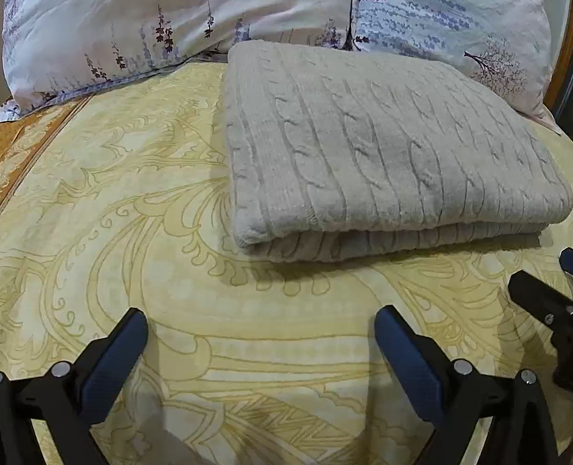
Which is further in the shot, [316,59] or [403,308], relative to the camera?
[316,59]

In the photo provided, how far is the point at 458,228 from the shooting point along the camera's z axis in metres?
0.132

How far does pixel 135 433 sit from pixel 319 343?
84mm

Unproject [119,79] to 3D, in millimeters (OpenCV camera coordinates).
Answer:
(-211, -201, 269)

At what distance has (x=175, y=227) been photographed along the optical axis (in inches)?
5.25

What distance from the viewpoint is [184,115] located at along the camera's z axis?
7.93 inches

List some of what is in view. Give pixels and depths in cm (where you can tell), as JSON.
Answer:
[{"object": "grey cable-knit garment", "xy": [388, 151]}, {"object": "yellow patterned bedspread", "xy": [155, 255], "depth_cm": 12.3}]

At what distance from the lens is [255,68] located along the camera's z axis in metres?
0.151

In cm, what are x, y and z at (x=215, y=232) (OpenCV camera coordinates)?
(-3.5, 0.0, 13.3)

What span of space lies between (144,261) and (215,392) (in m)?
0.071

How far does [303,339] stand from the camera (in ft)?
0.342

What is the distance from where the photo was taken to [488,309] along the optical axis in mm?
114

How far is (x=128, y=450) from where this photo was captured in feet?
0.226

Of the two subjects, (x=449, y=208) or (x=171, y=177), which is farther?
(x=171, y=177)

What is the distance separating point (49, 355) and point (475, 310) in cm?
21.2

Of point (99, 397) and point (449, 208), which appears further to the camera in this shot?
point (449, 208)

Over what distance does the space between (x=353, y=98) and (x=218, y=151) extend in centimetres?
9.2

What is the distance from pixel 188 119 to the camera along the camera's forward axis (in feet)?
0.643
